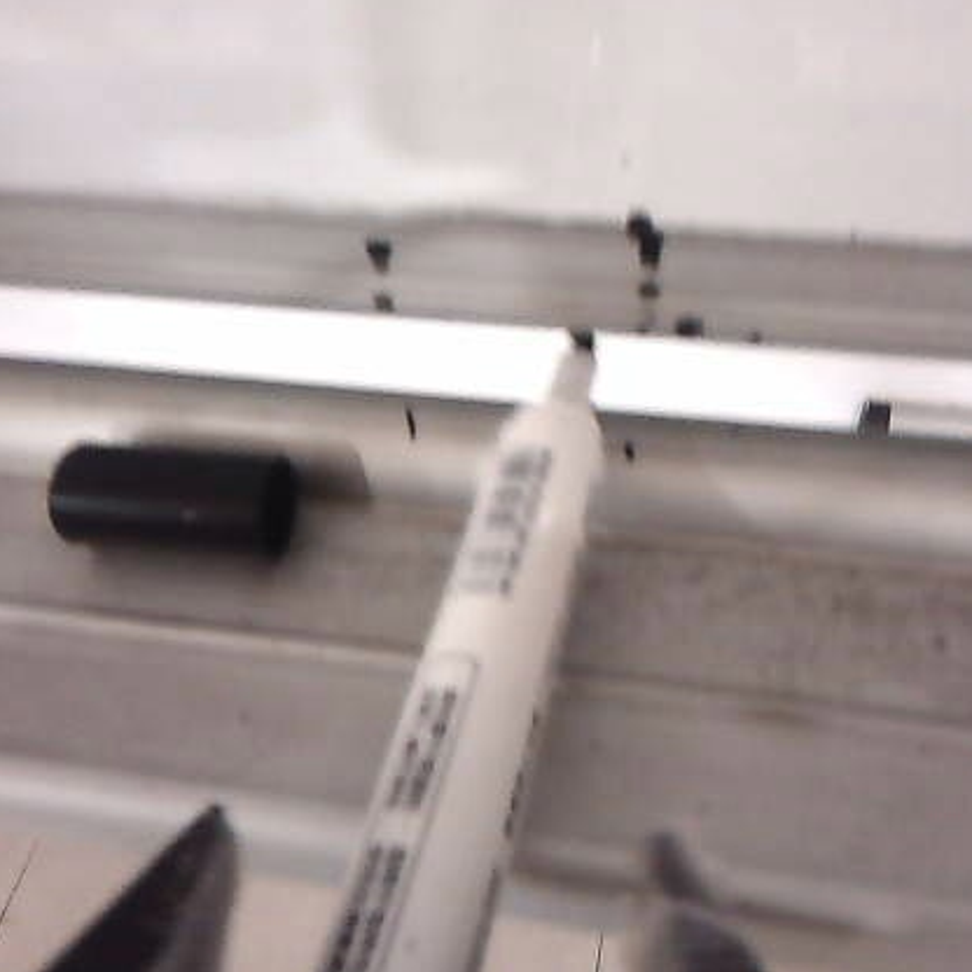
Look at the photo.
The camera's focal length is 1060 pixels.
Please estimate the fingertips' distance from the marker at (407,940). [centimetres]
About 3.2 cm from the marker at (407,940).
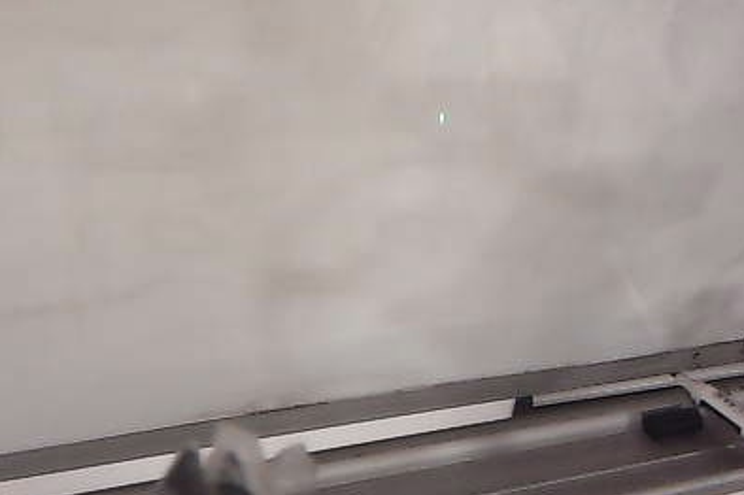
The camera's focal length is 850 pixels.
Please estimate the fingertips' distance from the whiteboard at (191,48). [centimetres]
About 17.5 cm from the whiteboard at (191,48).
